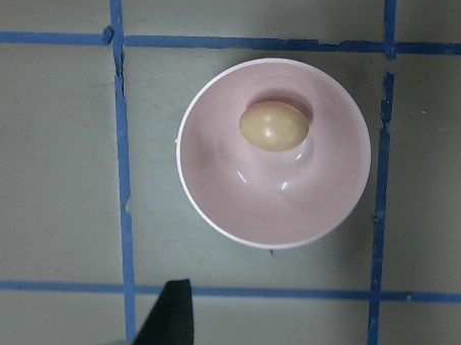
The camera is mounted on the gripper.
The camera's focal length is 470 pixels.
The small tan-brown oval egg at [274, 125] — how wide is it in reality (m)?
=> 0.056 meters.
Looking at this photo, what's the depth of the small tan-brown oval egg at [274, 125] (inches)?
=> 15.1 inches.
